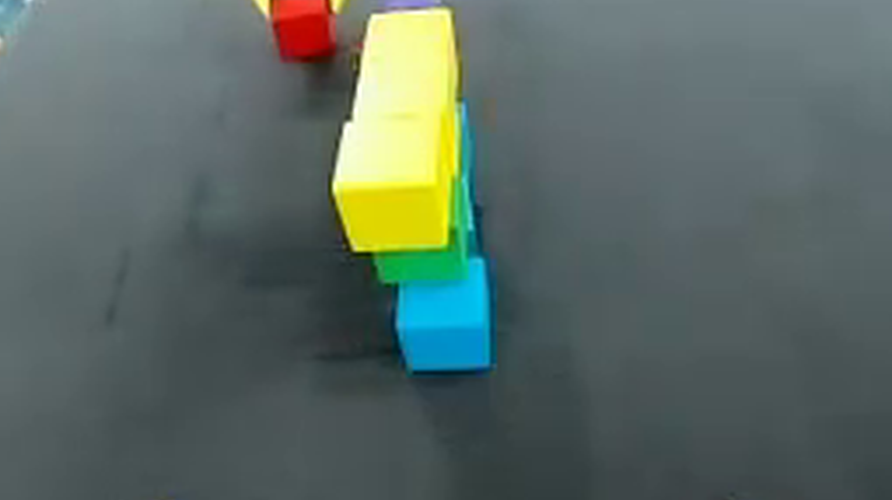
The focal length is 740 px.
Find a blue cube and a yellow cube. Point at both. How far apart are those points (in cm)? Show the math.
Blue cube: pixel (439, 316), depth ≈ 24.9 cm
Yellow cube: pixel (393, 166), depth ≈ 21.1 cm
Gap across the image ≈ 4.8 cm
Depth gap = 24.9 - 21.1 = 3.8 cm
Distance = √(gap across the image² + depth gap²) = √(4.8² + 3.8²) = 6.1 cm
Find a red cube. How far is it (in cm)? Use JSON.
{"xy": [299, 8], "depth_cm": 38.0}
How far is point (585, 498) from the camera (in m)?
0.233
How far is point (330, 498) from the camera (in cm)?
24.3
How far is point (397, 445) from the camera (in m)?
0.253
